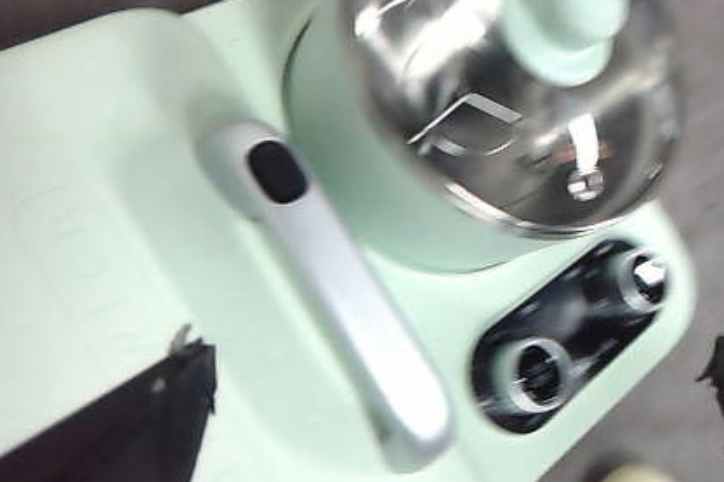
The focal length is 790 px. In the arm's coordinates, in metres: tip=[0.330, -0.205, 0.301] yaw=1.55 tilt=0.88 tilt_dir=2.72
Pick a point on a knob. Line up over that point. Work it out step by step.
Knob: at (533, 370)
Where the gripper would land: (249, 458)
Error right in the picture: about 0.122 m
Error up in the picture: about 0.042 m
Picture right, in the arm's axes = (cos(yaw), sin(yaw)) = (cos(1.55), sin(1.55)) = (0.021, 1.000)
Picture up, in the arm's axes = (-sin(yaw), cos(yaw)) = (-1.000, 0.021)
Move = error right * picture right + error up * picture up = 0.122 * (0.021, 1.000) + 0.042 * (-1.000, 0.021) = (-0.039, 0.123) m
New position = tip + move = (0.330, -0.205) + (-0.039, 0.123) = (0.291, -0.082) m
Distance to move = sqrt((-0.039)^2 + 0.123^2) = 0.129 m
Lined up before moving (within 0.02 m)? 0.129 >= 0.02, so no
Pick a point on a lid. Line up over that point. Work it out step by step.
Lid: at (507, 32)
Where the gripper would land: (249, 458)
Error right in the picture: about 0.062 m
Error up in the picture: about 0.143 m
Picture right, in the arm's axes = (cos(yaw), sin(yaw)) = (cos(1.55), sin(1.55)) = (0.021, 1.000)
Picture up, in the arm's axes = (-sin(yaw), cos(yaw)) = (-1.000, 0.021)
Move = error right * picture right + error up * picture up = 0.062 * (0.021, 1.000) + 0.143 * (-1.000, 0.021) = (-0.142, 0.065) m
New position = tip + move = (0.330, -0.205) + (-0.142, 0.065) = (0.188, -0.140) m
Distance to move = sqrt((-0.142)^2 + 0.065^2) = 0.156 m
Lined up before moving (within 0.02 m)? 0.156 >= 0.02, so no
